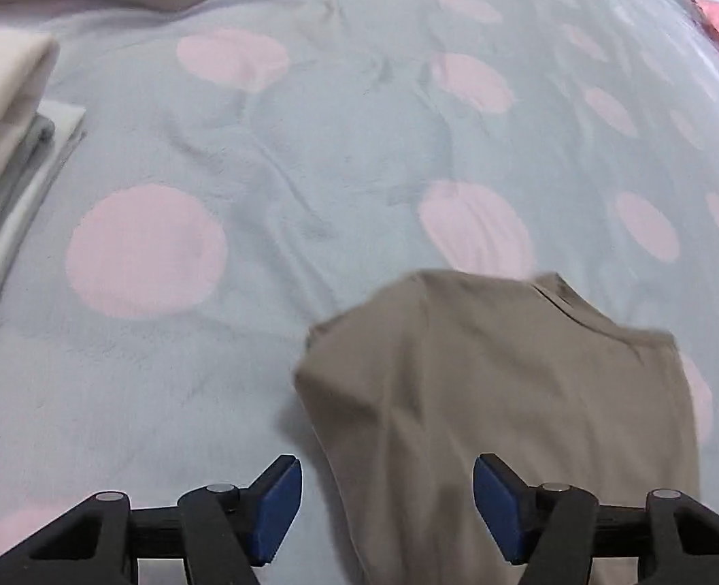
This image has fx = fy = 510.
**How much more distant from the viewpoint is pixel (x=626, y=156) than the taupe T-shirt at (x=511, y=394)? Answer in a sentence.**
Pixel (x=626, y=156) is 195 millimetres farther back.

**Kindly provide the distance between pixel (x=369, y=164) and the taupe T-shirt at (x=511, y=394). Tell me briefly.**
About 145 millimetres apart.

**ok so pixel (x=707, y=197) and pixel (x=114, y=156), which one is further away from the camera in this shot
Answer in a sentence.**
Pixel (x=707, y=197) sits farther back.

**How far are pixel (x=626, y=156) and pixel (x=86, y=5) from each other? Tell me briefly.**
Approximately 448 millimetres.

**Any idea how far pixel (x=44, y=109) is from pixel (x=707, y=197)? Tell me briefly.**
Around 578 millimetres, point to point.

